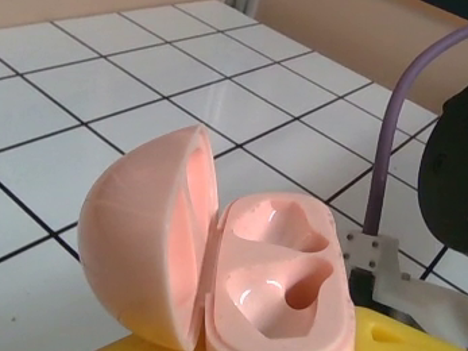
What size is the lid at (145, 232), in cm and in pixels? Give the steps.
Real size ≈ 2.9 cm
Endpoints: (131, 331), (159, 137)
Size in the image = √((159 − 131)² + (331 − 137)²) = 196 px
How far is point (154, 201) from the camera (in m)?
0.068
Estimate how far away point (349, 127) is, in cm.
59.3
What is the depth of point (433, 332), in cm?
22.2
